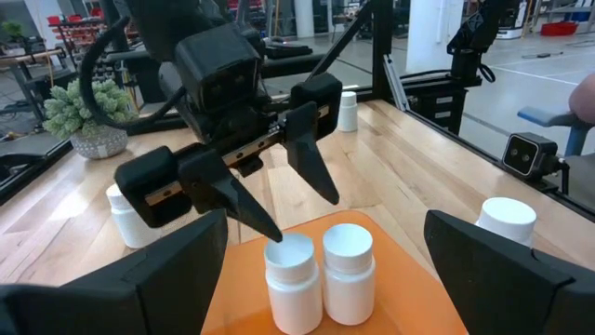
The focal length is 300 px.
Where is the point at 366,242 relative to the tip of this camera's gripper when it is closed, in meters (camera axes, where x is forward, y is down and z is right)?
(0.108, 0.033, 0.038)

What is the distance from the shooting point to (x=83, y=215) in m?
0.411

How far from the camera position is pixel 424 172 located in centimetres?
43.5

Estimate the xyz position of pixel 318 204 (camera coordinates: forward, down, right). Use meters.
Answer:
(0.392, 0.043, 0.024)

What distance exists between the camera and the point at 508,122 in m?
2.047

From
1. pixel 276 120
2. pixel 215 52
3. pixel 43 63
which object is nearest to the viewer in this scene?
pixel 215 52

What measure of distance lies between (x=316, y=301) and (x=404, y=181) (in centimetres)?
24.5

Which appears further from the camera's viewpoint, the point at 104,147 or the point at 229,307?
the point at 104,147

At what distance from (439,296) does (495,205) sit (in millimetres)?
89

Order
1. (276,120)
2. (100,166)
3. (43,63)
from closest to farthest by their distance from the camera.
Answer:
(276,120), (100,166), (43,63)

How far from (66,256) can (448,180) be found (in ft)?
1.589

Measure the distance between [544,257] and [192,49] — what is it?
8.16 inches

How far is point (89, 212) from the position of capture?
415 mm

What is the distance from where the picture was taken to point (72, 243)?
360 mm

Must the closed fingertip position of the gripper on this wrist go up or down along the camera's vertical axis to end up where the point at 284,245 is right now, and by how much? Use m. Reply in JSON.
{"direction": "down", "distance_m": 0.035}

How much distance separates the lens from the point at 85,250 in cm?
34.6

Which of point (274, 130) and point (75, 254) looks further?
point (75, 254)

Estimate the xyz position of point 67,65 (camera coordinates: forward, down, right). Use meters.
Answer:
(3.469, -1.226, -2.713)

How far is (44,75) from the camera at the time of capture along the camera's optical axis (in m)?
3.332

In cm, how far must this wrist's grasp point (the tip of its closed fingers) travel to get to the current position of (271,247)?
12.0

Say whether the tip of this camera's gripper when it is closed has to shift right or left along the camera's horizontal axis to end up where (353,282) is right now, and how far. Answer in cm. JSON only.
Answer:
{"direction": "right", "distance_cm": 2.8}

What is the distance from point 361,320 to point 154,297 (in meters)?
0.212

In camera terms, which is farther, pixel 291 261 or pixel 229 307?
pixel 229 307

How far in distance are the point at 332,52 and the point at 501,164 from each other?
446 mm

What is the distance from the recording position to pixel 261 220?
204 millimetres

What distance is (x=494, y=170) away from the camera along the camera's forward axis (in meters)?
0.421

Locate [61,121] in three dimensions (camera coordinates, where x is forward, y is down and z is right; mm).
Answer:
(518, -86, -415)
